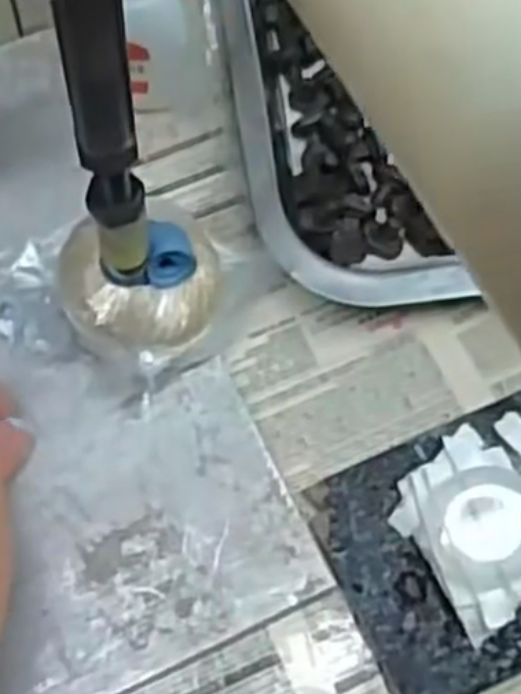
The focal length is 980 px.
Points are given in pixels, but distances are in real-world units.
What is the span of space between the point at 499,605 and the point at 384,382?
0.278 feet

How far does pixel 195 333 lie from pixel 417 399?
0.09m

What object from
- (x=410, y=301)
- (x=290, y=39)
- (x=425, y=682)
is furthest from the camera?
(x=290, y=39)

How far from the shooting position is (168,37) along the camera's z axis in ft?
1.21

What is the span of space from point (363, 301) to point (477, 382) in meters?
0.05

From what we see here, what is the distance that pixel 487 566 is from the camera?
1.068 feet

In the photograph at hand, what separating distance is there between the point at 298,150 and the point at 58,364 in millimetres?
132

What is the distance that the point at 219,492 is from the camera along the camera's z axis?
33.3 cm

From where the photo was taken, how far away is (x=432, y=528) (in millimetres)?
330

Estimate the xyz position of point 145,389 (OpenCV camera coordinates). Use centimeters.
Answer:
(-4.0, 1.4, 33.8)

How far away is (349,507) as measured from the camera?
0.34 m

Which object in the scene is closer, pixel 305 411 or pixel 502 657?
pixel 502 657

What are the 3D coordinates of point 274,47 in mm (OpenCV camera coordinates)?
(6, -126, 403)

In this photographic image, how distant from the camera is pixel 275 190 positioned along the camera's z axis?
0.36 metres

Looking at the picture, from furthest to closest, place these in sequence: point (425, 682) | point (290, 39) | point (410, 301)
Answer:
point (290, 39) → point (410, 301) → point (425, 682)

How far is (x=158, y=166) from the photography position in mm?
392

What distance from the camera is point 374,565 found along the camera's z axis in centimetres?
33.2

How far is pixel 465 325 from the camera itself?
0.37 meters

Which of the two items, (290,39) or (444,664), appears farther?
(290,39)

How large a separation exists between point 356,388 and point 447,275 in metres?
0.05

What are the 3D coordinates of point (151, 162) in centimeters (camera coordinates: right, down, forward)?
(-4.4, -7.5, 39.3)

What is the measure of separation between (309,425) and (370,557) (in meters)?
0.05

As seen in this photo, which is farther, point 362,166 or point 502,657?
point 362,166
